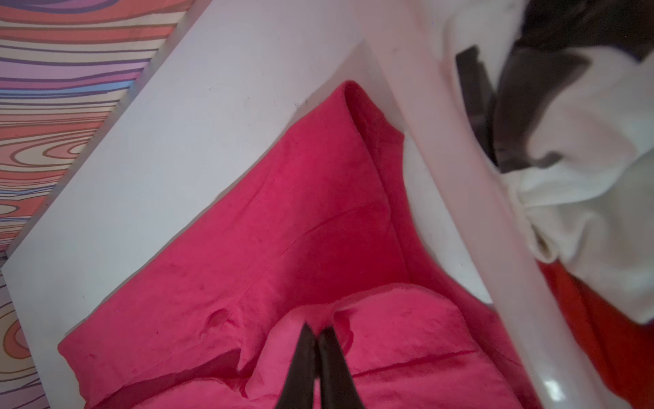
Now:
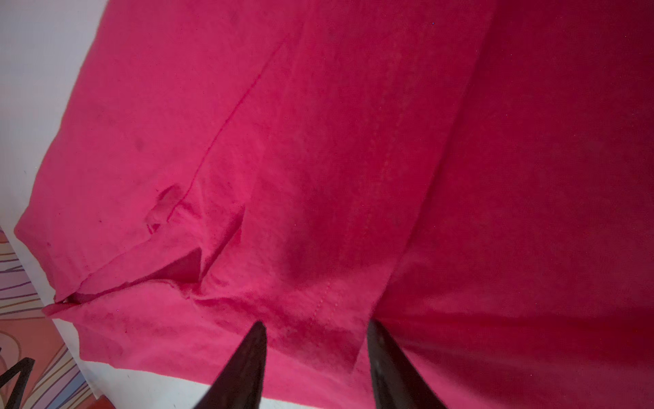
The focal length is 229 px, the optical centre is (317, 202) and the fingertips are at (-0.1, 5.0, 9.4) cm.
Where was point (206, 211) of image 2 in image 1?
[244, 324]
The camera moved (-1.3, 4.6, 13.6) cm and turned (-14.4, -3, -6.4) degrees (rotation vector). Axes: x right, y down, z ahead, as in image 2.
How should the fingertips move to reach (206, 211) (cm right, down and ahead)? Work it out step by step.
Match in image 1: (244, 324)
Lens distortion: small
With the camera's turn undone = (244, 324) rotated by (14.4, 3, 6.4) degrees = (254, 249)
Parallax in x = 254 − 206 = 48 px
Pixels from centre = 254 − 317 = -63 px
Depth = (focal length × move right − pixels from centre × move ahead) / parallax = (229 × (-1.3) − (-63) × 13.6) / 48 = (-297.7 − (-856.8)) / 48 = 559.1 / 48 = 11.6 cm
Right of the camera = (x − centre x) × depth / focal length = (206 − 317) × 11.6 / 229 = -5.6 cm
Down from the camera = (y − centre y) × depth / focal length = (211 − 202) × 11.6 / 229 = 0.5 cm
From the fingertips = (right, down, depth) − fingertips = (-5.6, 0.5, 11.6) − (-0.1, 5.0, 9.4) = (-5.5, -4.5, 2.2) cm
Would the fingertips close on that exact spot? no
